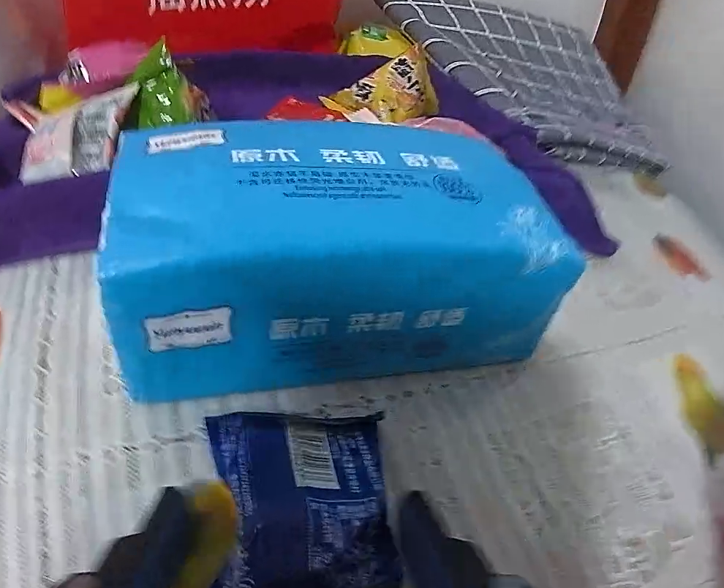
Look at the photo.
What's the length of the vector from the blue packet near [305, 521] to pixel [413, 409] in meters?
0.063 metres
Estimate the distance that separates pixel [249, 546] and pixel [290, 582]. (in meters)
0.013 metres
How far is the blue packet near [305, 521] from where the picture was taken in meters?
0.096 metres
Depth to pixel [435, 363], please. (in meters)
0.158 metres
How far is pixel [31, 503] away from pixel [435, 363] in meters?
0.143 metres
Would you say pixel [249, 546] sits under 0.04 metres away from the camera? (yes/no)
no
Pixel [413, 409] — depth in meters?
0.149 metres
